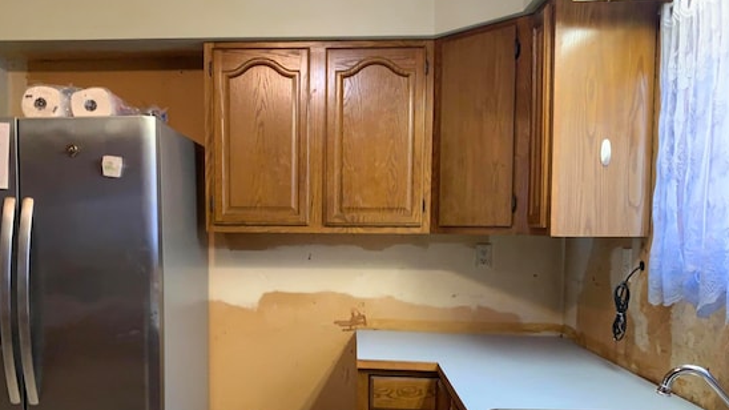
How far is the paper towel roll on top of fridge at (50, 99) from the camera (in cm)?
196.3
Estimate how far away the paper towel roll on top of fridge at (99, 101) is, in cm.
192.0
